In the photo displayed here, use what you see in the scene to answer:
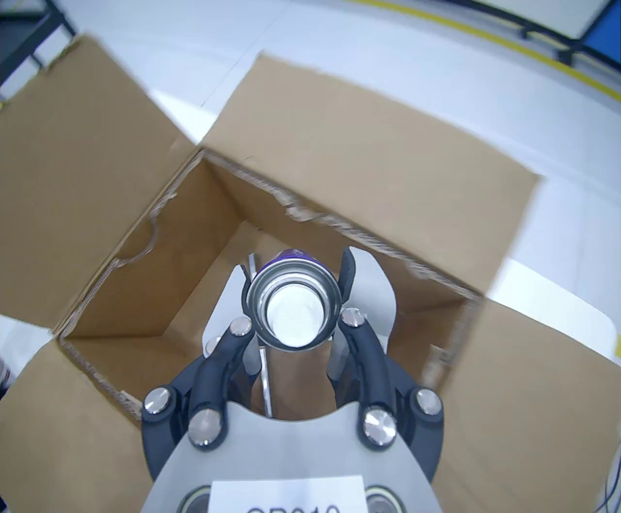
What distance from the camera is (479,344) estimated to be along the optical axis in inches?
7.13

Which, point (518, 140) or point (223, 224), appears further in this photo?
point (518, 140)

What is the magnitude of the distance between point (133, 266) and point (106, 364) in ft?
0.32

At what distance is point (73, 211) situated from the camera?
0.19 m

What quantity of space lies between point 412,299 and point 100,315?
0.34 m

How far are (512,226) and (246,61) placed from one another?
68.57 inches

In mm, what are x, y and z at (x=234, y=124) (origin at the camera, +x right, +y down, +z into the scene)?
(-72, -141, 242)

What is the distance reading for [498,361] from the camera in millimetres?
178

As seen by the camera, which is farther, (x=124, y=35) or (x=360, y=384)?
(x=124, y=35)

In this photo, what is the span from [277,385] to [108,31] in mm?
2583

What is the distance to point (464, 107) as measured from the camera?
4.014 ft

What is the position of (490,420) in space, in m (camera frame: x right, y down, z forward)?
(0.143, 0.121, 0.170)

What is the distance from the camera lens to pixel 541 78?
125.4 centimetres

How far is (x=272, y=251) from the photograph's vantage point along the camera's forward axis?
37.8 centimetres

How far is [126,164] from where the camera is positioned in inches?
8.22

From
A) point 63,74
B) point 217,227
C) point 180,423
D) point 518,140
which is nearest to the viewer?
point 180,423

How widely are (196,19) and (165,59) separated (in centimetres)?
43.9

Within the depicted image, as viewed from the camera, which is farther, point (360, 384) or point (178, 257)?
point (178, 257)

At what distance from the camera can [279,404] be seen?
0.32 meters

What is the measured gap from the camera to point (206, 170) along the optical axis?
10.56 inches

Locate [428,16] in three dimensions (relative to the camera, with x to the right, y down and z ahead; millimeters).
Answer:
(855, -1643, 1412)

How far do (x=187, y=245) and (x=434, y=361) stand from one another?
30.2 cm

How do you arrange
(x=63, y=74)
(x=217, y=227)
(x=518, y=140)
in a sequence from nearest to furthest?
(x=63, y=74), (x=217, y=227), (x=518, y=140)
